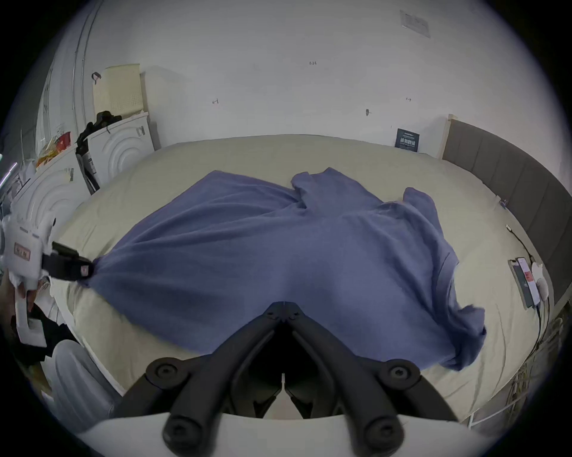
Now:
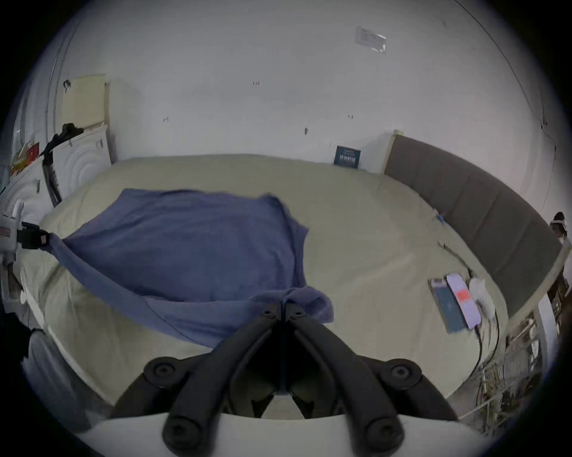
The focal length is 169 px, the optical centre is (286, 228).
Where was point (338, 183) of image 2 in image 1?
[414, 165]
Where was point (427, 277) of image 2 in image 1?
[507, 258]
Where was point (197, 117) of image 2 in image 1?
[249, 99]
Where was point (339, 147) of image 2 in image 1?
[399, 130]
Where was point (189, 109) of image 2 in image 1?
[239, 90]
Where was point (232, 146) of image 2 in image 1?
[289, 128]
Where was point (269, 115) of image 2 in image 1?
[328, 96]
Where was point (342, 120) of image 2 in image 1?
[400, 102]
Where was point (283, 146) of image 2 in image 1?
[344, 127]
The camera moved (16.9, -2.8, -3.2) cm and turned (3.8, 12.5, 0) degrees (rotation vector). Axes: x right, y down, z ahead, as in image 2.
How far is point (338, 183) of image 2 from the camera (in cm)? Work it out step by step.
Same point in image 1: (414, 165)
Lens distortion: too large to triangulate
Depth by eye ~ 65.9 cm
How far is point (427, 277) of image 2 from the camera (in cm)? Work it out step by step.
Same point in image 1: (507, 258)
Lens distortion: too large to triangulate
Depth by eye ~ 28.8 cm
